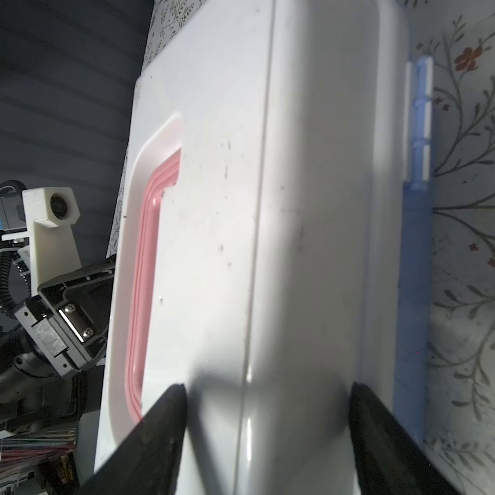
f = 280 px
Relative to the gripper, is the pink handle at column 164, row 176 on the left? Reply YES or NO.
YES
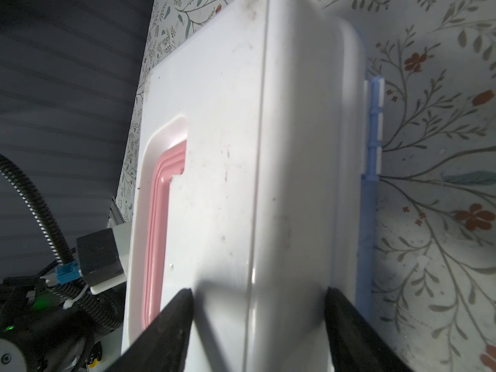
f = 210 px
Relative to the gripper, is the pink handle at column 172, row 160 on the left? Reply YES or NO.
YES
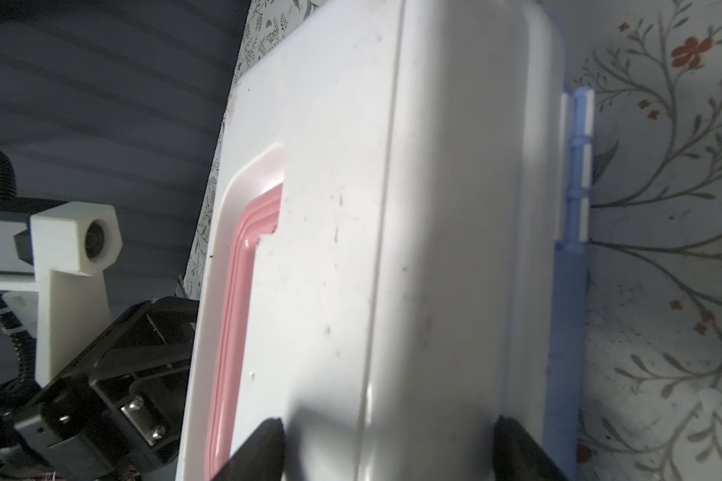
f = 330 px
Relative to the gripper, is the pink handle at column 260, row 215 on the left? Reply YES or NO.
YES
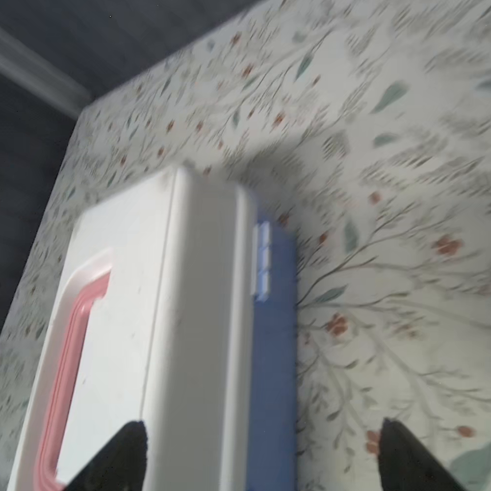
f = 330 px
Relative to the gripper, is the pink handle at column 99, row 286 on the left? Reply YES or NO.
YES
